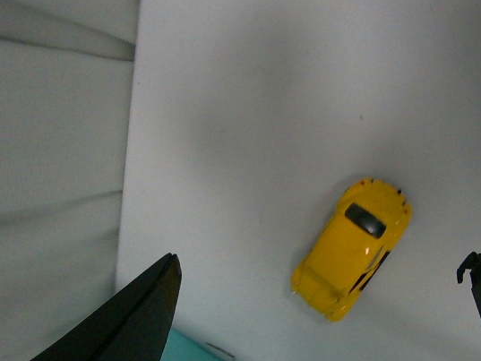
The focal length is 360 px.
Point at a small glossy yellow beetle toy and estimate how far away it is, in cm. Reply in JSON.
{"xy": [351, 249], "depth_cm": 21.6}
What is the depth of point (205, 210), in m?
0.32
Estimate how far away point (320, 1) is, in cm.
24.5
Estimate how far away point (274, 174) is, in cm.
28.1
